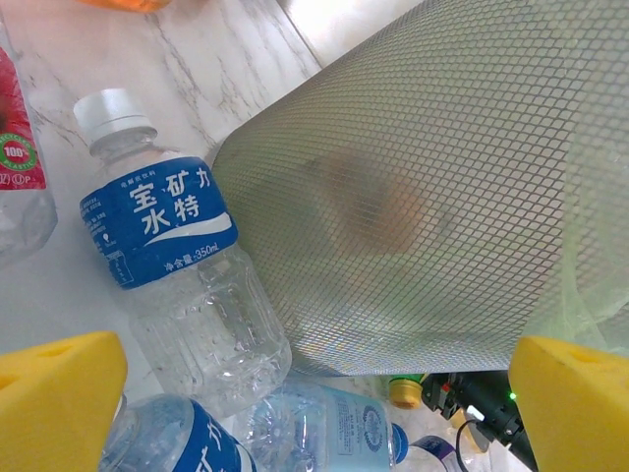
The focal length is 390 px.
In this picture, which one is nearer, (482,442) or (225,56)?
(225,56)

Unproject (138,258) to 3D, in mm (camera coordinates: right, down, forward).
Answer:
(-76, 10, 166)

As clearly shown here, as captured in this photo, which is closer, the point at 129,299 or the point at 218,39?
the point at 129,299

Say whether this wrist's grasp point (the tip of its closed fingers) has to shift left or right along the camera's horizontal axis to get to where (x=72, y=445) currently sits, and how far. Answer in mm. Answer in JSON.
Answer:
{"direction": "left", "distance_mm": 50}

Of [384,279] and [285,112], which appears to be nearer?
[384,279]

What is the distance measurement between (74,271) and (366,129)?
0.154 m

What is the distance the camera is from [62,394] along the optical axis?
7.5 cm

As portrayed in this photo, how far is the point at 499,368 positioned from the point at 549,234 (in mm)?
84

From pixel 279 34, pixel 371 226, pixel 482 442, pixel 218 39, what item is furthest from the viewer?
pixel 482 442

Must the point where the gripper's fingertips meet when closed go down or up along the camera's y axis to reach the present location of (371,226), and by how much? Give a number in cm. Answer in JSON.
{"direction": "up", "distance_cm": 3.3}

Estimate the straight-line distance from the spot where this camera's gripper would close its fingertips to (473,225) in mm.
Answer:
91

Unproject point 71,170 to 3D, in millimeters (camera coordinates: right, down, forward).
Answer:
(-124, -33, 195)

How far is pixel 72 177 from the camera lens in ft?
0.638

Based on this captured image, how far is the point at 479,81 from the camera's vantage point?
0.149 metres

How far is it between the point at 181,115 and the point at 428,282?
20.5 centimetres

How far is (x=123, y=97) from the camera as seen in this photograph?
0.177 metres

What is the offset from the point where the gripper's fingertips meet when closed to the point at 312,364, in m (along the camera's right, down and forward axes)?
(-0.002, 0.052, 0.147)

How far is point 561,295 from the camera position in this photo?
0.143 meters

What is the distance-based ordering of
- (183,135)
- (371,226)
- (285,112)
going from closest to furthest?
(371,226)
(285,112)
(183,135)

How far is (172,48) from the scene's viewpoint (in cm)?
28.3

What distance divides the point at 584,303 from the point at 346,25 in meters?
0.446

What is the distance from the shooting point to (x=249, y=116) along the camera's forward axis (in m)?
0.341

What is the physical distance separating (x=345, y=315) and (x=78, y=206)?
0.147 m

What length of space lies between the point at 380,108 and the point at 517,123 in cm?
6.1

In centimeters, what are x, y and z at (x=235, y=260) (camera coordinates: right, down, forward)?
(-3.8, 1.3, 18.9)

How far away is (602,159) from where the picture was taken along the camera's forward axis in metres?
0.124

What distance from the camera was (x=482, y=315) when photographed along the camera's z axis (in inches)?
6.53
